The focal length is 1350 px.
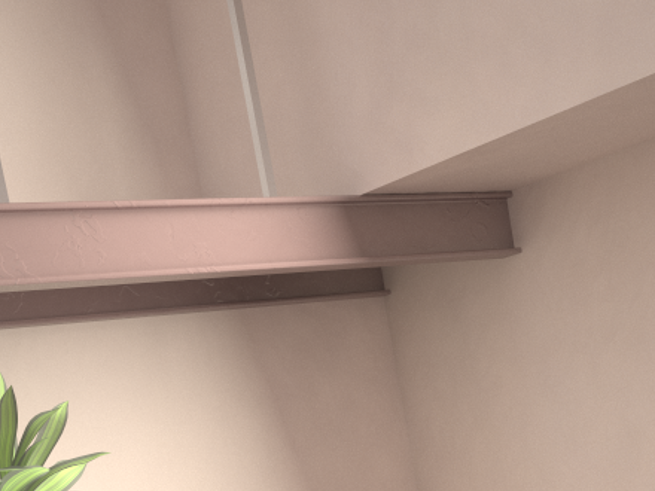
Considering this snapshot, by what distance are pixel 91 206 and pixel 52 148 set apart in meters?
1.00

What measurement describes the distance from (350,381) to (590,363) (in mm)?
997

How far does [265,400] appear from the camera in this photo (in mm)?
4910

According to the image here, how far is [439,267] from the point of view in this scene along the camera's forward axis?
5131mm

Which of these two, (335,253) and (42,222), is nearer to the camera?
(42,222)

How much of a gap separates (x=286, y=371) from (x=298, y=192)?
700 mm

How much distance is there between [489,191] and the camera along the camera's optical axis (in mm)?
4767

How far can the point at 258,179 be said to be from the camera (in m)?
4.82

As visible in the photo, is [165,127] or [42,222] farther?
[165,127]

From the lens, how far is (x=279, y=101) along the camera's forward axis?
4707 millimetres

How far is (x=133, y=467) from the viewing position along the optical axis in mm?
4510

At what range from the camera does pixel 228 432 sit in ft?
15.7

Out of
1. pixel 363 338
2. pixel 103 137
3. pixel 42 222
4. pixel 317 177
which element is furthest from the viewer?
pixel 363 338

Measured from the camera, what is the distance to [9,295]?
14.4 feet

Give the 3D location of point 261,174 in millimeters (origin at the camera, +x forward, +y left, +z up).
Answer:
(4245, 194, 194)

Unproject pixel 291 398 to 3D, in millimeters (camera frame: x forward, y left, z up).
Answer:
(4985, 135, -541)

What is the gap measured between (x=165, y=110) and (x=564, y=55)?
5.73 ft

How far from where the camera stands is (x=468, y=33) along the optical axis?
4045 mm

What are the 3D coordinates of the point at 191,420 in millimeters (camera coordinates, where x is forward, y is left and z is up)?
(4698, 471, -586)

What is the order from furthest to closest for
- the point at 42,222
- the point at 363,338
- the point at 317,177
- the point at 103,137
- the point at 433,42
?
1. the point at 363,338
2. the point at 103,137
3. the point at 317,177
4. the point at 433,42
5. the point at 42,222

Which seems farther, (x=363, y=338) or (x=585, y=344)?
(x=363, y=338)

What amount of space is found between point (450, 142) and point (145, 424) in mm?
1381

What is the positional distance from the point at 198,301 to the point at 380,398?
863 mm
